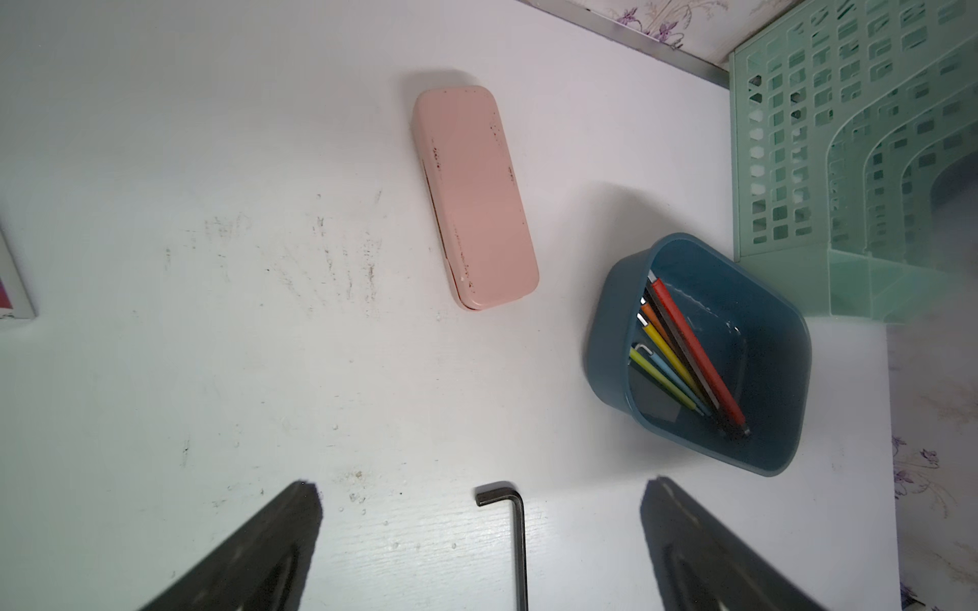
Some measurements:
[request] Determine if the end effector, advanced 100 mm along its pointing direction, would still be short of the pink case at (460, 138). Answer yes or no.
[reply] yes
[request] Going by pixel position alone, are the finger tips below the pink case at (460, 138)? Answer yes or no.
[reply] yes
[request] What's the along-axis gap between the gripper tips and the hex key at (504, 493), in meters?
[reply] about 0.129 m
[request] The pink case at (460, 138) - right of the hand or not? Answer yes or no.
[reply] no
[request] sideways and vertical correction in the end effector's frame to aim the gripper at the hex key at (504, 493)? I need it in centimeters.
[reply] right: 1.8 cm; down: 17.9 cm
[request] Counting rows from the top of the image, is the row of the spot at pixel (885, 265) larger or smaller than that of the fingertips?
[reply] smaller
